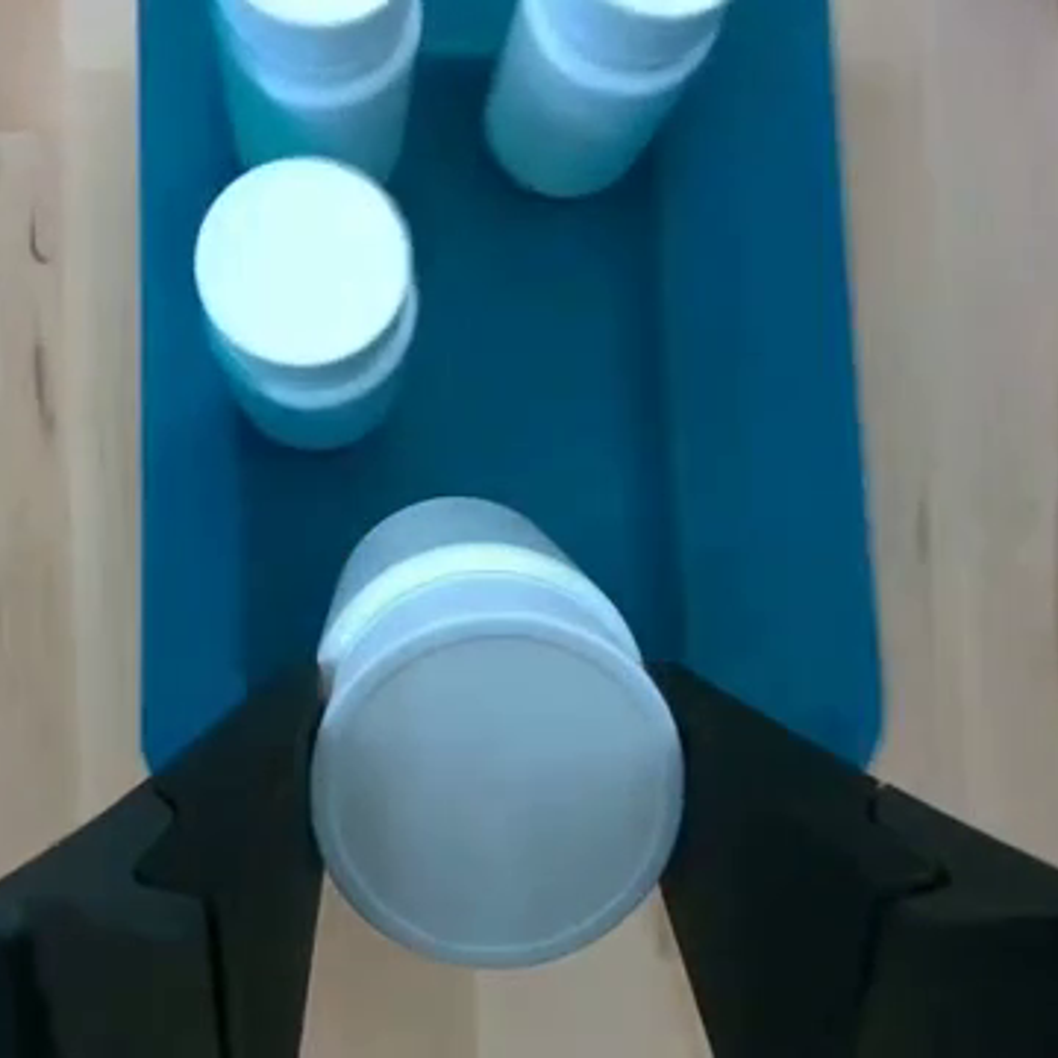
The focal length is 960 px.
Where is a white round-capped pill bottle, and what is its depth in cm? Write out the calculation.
Position in the image: (492, 768)
Edges: (322, 722), (680, 746)
Apparent size = √((680 - 322)² + (746 - 722)²) = 359 px
True size ≈ 3.4 cm
Distance = focal length · true size / apparent size = 960 · 3.4 / 359 = 9.1 cm
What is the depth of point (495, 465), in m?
0.231
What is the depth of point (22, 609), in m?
0.220
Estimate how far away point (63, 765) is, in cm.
21.8
